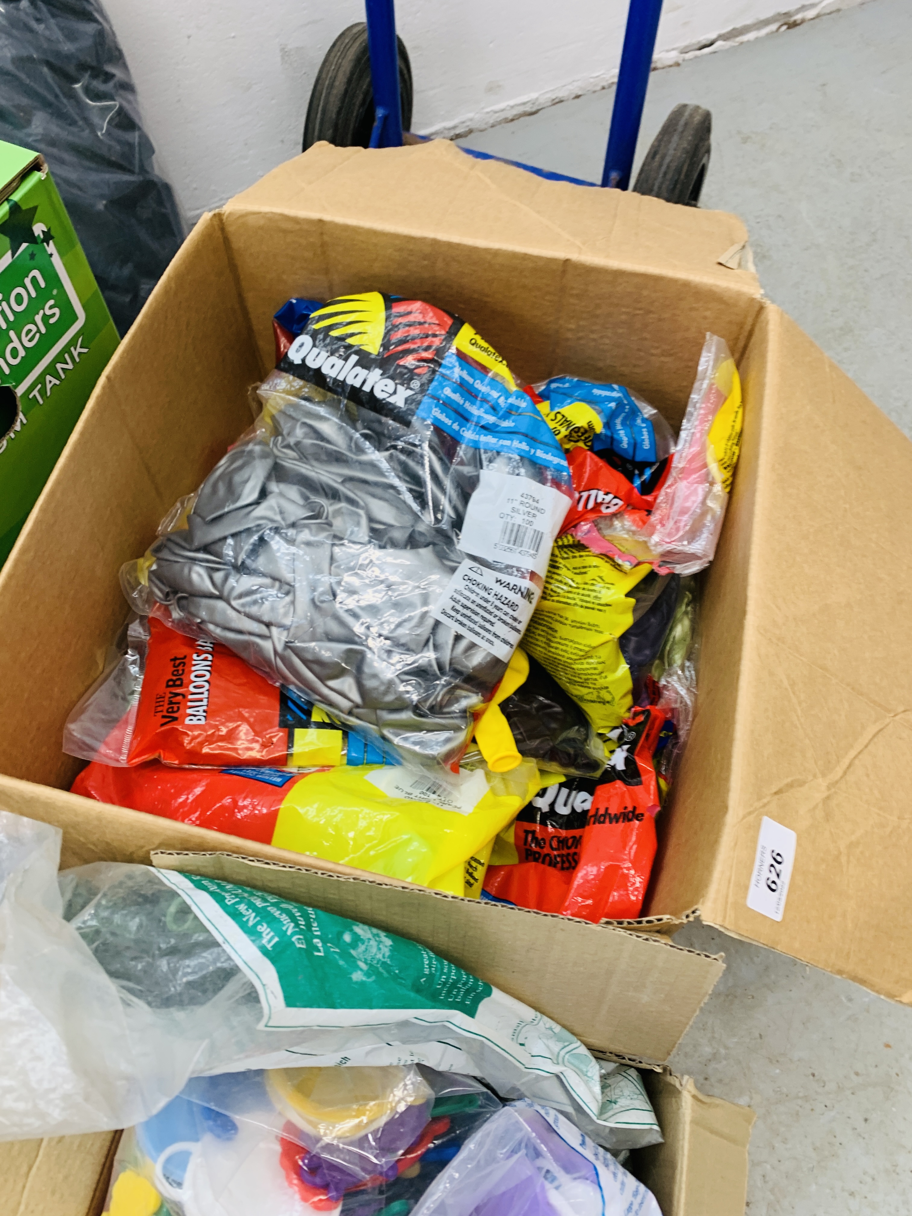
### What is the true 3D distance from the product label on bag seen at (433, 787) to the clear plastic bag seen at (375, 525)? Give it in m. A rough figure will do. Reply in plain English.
The product label on bag seen at (433, 787) and the clear plastic bag seen at (375, 525) sit about 0.17 metres from each other.

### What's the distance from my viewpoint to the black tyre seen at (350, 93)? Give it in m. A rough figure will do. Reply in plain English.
Looking through the camera, the black tyre seen at (350, 93) is about 1.04 metres away.

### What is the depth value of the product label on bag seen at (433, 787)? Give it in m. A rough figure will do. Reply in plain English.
In camera coordinates, the product label on bag seen at (433, 787) has a depth of 0.72 metres.

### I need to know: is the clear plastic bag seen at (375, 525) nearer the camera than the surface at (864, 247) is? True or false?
true

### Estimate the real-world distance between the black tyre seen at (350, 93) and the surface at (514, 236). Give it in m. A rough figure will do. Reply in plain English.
A straight line from the black tyre seen at (350, 93) to the surface at (514, 236) would be 0.39 metres long.

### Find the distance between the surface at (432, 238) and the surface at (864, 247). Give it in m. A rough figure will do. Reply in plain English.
The estimated distance from the surface at (864, 247) to the surface at (432, 238) is 0.81 metres.

